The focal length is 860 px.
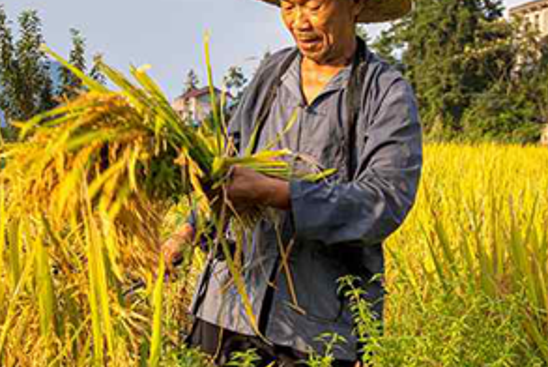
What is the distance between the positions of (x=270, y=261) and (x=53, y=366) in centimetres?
74

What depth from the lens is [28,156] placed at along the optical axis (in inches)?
53.5

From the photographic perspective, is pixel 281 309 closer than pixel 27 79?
Yes

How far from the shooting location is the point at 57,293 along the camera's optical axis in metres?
1.49

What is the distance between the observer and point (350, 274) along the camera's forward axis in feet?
6.79

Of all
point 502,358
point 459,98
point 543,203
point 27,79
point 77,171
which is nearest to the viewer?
point 77,171

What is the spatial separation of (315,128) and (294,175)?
1.02 ft

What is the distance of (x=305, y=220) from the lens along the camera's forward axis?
177cm

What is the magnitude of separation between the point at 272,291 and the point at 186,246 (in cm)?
28

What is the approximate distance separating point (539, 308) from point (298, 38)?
111 centimetres

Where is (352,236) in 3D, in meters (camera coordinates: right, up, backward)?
(0.17, -0.11, -1.86)

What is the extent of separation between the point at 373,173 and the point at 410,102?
22 centimetres

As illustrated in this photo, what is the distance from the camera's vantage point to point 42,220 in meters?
1.34

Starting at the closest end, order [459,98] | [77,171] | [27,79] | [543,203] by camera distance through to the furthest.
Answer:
[77,171], [543,203], [27,79], [459,98]

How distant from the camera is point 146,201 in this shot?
4.64 ft

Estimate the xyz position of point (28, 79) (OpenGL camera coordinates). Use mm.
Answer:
(-2537, 1076, -8851)

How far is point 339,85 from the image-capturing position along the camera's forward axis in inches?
83.7

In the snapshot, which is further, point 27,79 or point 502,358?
point 27,79

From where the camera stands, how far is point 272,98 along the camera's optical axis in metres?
2.27

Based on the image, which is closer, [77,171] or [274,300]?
[77,171]

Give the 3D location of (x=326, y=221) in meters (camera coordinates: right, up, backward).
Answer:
(0.11, -0.08, -1.80)

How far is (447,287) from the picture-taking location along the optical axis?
2.13m

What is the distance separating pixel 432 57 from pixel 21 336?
109ft
